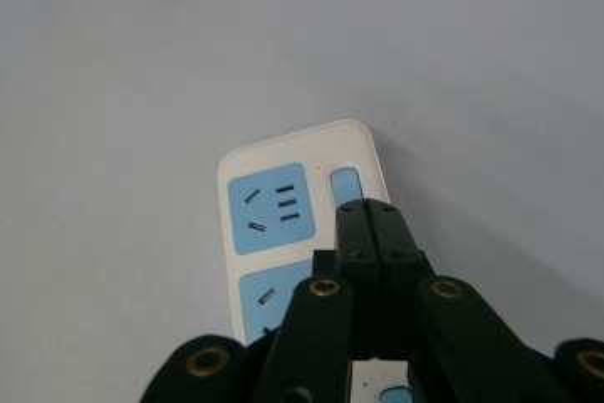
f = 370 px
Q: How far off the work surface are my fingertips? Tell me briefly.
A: The drop is 58 mm.
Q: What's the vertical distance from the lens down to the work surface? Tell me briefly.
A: The camera is at 168 mm.
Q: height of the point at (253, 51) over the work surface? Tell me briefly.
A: It's 0 mm up.
